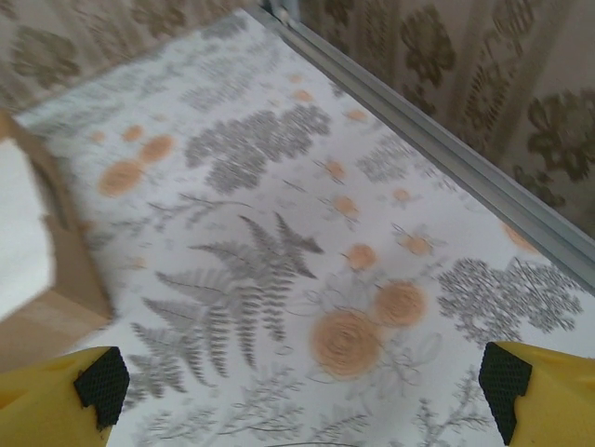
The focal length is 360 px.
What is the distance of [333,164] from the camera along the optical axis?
0.291 m

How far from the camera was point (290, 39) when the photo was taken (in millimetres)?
412

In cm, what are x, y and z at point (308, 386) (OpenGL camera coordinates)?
(0.5, -9.3, -20.6)

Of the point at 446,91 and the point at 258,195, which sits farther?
the point at 446,91

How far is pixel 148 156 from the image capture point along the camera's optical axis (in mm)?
328

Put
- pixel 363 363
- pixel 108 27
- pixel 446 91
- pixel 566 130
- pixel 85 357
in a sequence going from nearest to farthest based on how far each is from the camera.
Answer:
pixel 85 357 → pixel 363 363 → pixel 566 130 → pixel 446 91 → pixel 108 27

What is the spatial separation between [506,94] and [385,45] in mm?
143

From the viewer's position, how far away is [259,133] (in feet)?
1.057

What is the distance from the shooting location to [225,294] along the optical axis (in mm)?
244

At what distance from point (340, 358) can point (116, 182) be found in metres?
0.241

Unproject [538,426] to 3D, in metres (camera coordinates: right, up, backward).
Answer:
(0.049, -0.042, -0.074)

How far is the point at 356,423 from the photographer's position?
19.3cm

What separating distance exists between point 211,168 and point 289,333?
0.519 feet

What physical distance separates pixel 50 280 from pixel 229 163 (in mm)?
156

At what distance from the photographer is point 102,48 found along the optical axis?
42.9 centimetres

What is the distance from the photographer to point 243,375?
8.44 inches

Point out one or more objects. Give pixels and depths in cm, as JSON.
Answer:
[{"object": "metal frame rail", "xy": [418, 130], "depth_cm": 30.1}]

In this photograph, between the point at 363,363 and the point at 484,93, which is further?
the point at 484,93
